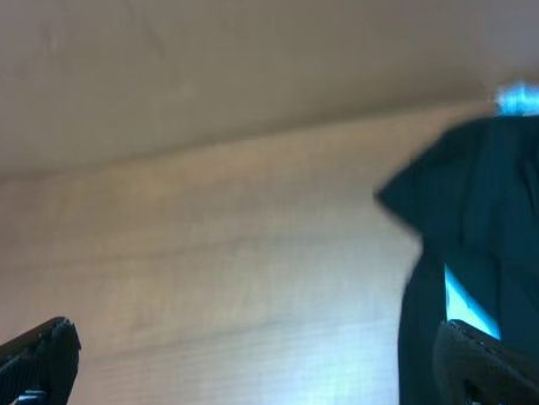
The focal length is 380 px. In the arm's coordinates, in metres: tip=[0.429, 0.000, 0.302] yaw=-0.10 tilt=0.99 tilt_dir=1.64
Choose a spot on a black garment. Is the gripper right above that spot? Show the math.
Black garment: at (516, 201)
Going straight down, the gripper lands at: (338, 404)
Error right in the picture ≈ 0.192 m
Error up in the picture ≈ 0.172 m
Picture right, in the arm's axes = (cos(yaw), sin(yaw)) = (cos(-0.10), sin(-0.10)) = (0.995, -0.100)
Picture up, in the arm's axes = (-sin(yaw), cos(yaw)) = (0.100, 0.995)
Move = error right * picture right + error up * picture up = 0.192 * (0.995, -0.100) + 0.172 * (0.100, 0.995) = (0.208, 0.152) m
Goal = tip + move = (0.429, 0.000) + (0.208, 0.152) = (0.637, 0.152) m
Length of the move = sqrt(0.208^2 + 0.152^2) = 0.258 m
Lined up (within 0.02 m)? 0.258 >= 0.02, so no
